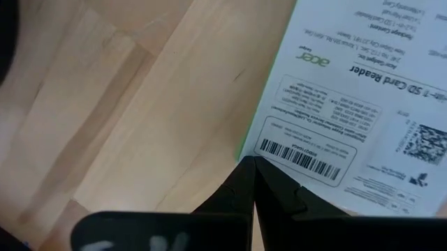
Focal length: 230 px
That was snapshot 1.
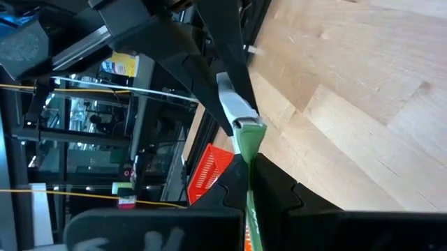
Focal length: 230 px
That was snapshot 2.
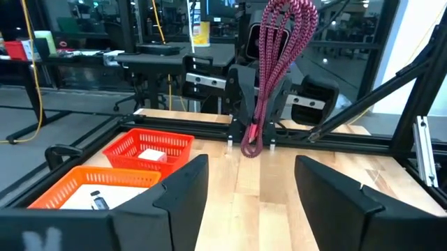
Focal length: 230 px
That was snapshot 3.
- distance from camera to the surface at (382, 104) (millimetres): 2898
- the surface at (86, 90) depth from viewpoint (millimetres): 3568
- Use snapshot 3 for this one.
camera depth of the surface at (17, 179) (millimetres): 1674
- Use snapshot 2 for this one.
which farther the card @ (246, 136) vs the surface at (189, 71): surface at (189, 71)
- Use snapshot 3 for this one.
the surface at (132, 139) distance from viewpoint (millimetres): 517
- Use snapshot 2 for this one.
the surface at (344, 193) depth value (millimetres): 241
